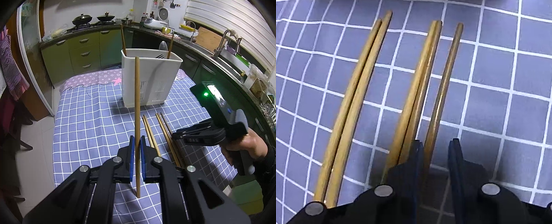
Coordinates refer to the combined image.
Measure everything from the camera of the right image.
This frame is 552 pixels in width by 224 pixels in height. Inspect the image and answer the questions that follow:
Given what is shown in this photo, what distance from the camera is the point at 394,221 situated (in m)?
0.07

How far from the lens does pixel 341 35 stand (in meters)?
0.17

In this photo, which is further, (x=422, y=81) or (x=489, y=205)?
(x=422, y=81)

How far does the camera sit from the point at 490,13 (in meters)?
0.13

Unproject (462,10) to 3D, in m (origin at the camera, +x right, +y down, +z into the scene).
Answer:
(0.033, -0.069, 0.140)

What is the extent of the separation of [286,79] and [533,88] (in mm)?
198

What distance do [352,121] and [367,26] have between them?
72mm

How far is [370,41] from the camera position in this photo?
0.506 ft

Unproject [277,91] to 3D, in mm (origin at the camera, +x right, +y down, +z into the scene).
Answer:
(-127, -16, 180)

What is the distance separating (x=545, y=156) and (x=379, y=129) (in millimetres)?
106

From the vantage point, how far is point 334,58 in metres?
0.16

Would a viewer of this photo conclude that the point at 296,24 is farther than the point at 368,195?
Yes

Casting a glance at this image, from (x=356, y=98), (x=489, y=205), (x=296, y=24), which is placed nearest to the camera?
(x=489, y=205)

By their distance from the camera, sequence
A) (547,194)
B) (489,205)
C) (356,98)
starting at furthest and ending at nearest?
(356,98), (547,194), (489,205)

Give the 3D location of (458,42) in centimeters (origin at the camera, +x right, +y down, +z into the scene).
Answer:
(2.8, -4.5, 13.8)

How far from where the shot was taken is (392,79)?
14.8 cm

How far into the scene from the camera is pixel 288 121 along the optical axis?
17.1 centimetres

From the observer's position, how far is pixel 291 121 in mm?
170

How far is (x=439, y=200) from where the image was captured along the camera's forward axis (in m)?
0.13

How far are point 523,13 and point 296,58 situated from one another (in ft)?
0.61

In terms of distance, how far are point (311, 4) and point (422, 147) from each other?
17.1 cm

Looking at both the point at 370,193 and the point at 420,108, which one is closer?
the point at 370,193

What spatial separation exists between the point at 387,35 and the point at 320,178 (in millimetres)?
115
